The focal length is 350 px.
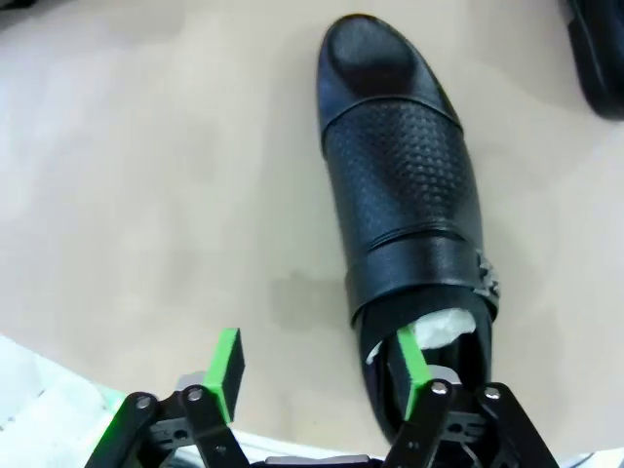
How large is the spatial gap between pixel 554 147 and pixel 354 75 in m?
0.149

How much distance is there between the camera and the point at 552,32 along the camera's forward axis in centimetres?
18.2

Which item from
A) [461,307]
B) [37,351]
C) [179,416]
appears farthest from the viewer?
[37,351]

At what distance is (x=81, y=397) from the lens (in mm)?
446

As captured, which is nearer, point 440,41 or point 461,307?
point 461,307

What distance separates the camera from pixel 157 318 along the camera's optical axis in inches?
10.75

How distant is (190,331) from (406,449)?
0.230 m

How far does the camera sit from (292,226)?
0.240 m

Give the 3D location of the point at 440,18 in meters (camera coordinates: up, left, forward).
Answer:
(0.151, -0.087, 0.196)

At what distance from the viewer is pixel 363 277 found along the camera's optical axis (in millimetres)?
160

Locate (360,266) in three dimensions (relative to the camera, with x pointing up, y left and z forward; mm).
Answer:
(-12, -22, 164)

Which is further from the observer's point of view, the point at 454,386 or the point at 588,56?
the point at 588,56

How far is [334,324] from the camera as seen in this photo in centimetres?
24.8

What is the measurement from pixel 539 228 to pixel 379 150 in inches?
5.43

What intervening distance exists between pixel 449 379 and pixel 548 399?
0.218 m

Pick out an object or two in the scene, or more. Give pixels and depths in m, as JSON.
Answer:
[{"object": "textured shoe", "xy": [406, 195], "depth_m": 0.159}]

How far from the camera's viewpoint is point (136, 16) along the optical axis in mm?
227

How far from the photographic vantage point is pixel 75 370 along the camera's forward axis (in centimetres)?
30.8
